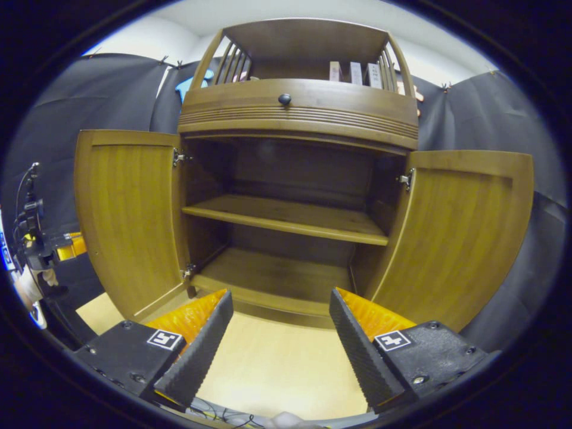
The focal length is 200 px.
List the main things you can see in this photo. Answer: There is a wooden cabinet with two open doors, a few small boxes, dark curtains, a pale wooden surface and two black and orange gripper fingers.
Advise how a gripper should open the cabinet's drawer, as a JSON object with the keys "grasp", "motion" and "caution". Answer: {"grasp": "close the fingers around the round dark knob", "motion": "pull straight out, slowly", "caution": "avoid bumping the open doors"}
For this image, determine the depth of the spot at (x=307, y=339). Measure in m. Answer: 0.395 m
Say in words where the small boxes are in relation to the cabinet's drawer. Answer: The small boxes are on the cabinet's upper shelf, above the drawer.
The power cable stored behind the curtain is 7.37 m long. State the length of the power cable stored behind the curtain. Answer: The power cable stored behind the curtain is 7.37 m long.
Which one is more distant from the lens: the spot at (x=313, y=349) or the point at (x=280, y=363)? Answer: the spot at (x=313, y=349)
